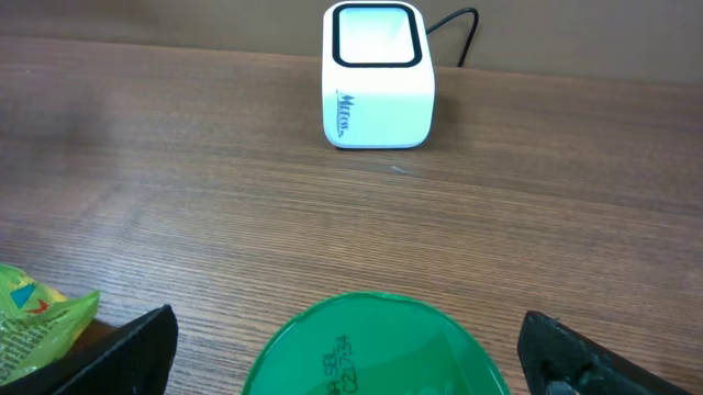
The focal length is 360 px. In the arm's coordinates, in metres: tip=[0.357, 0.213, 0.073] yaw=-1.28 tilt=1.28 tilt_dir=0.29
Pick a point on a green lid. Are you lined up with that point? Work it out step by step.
Green lid: pixel (369, 345)
Where the gripper would land, going straight down: (347, 334)
Error right in the image: about 0.006 m
Error up in the image: about -0.003 m
Image right, in the arm's axes = (cos(yaw), sin(yaw)) = (cos(-1.28), sin(-1.28)) = (0.287, -0.958)
Image up, in the arm's axes = (-sin(yaw), cos(yaw)) = (0.958, 0.287)
Move = error right * image right + error up * image up = 0.006 * (0.287, -0.958) + (-0.003) * (0.958, 0.287) = (-0.001, -0.007) m
Goal = tip + move = (0.357, 0.213) + (-0.001, -0.007) = (0.356, 0.206) m
Length of the move = sqrt((-0.001)^2 + (-0.007)^2) = 0.007 m
Lined up (within 0.02 m)? 0.007 < 0.02, so yes
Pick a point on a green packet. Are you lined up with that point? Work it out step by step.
Green packet: pixel (45, 319)
Where the gripper would land, going straight down: (347, 334)
Error right in the image: about -0.142 m
Error up in the image: about 0.036 m
Image right, in the arm's axes = (cos(yaw), sin(yaw)) = (cos(-1.28), sin(-1.28)) = (0.287, -0.958)
Image up, in the arm's axes = (-sin(yaw), cos(yaw)) = (0.958, 0.287)
Move = error right * image right + error up * image up = -0.142 * (0.287, -0.958) + 0.036 * (0.958, 0.287) = (-0.006, 0.146) m
Goal = tip + move = (0.357, 0.213) + (-0.006, 0.146) = (0.351, 0.359) m
Length of the move = sqrt((-0.006)^2 + 0.146^2) = 0.146 m
Lined up (within 0.02 m)? 0.146 >= 0.02, so no
